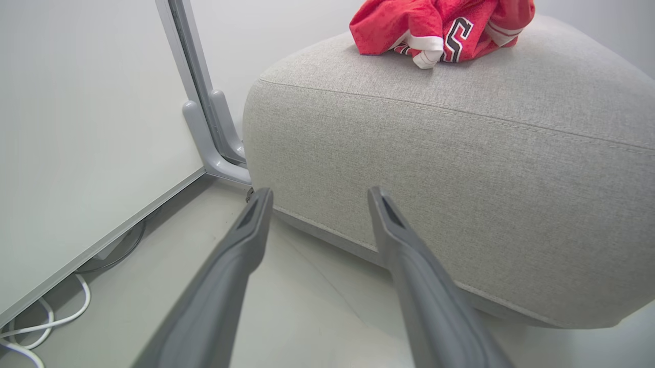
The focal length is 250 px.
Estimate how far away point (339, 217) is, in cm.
37.2
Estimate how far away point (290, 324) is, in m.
0.410
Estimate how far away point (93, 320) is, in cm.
41.6
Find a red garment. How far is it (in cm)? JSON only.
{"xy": [408, 26], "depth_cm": 26.8}
